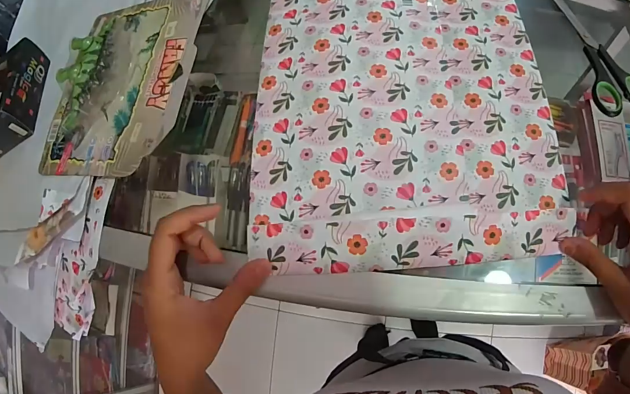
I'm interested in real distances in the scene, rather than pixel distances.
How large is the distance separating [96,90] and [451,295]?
363mm

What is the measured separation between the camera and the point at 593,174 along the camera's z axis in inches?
14.92

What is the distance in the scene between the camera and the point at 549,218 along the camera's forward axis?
21.0 centimetres

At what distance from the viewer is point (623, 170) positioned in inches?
13.95

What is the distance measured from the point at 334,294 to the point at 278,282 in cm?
4.0

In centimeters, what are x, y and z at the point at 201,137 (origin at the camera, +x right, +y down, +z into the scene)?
(-18.2, -9.2, 54.6)

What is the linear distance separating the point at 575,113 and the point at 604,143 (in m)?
0.078

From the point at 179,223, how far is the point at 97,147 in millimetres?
170

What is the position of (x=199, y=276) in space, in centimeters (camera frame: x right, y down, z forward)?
(-8.9, 5.9, 25.9)

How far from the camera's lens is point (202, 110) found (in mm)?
560

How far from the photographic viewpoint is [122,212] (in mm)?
515

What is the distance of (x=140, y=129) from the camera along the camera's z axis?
30.7 cm

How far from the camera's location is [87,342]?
103.9 cm

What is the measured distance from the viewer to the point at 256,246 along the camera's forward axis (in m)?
0.253

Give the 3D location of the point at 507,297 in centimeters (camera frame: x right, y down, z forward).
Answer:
(12.8, 6.9, 21.1)

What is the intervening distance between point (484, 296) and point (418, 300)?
4.5 cm

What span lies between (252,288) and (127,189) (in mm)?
386

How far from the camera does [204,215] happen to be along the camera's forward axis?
8.82 inches
